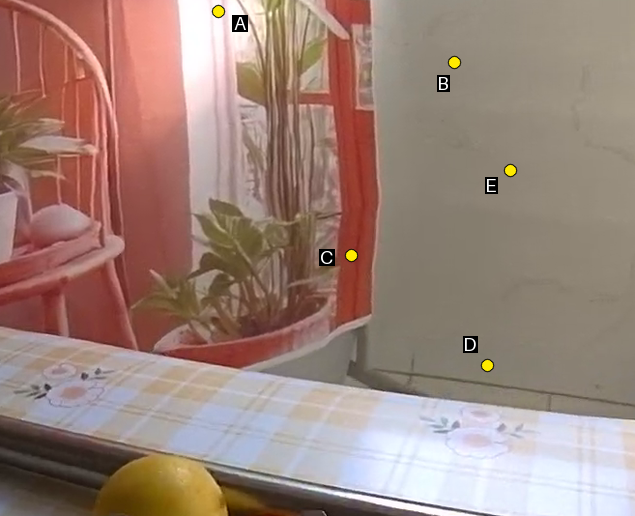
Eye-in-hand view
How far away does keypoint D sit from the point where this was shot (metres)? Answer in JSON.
{"result_m": 1.44}
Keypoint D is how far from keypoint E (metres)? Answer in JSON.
{"result_m": 0.40}
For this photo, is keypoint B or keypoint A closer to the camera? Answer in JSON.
{"result": "keypoint A"}
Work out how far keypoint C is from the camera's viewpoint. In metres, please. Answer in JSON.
{"result_m": 1.26}
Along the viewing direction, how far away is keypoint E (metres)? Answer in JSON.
{"result_m": 1.33}
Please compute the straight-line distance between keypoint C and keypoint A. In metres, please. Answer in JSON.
{"result_m": 0.49}
